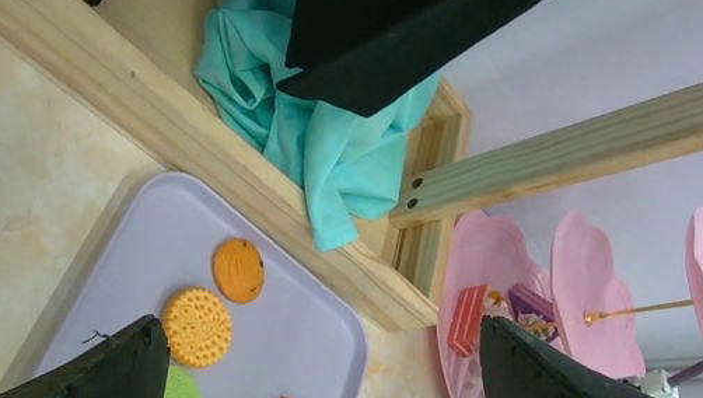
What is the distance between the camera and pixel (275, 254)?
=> 16.7 in.
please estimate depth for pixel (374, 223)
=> 20.8 in.
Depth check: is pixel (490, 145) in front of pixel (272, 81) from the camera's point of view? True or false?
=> False.
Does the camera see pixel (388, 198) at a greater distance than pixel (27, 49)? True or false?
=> True.
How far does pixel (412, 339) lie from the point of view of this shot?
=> 21.1 in.
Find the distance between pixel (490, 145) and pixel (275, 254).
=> 12.7 in.
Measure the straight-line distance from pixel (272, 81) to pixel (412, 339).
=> 10.4 in.
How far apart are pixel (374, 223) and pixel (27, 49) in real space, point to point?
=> 11.8 in.
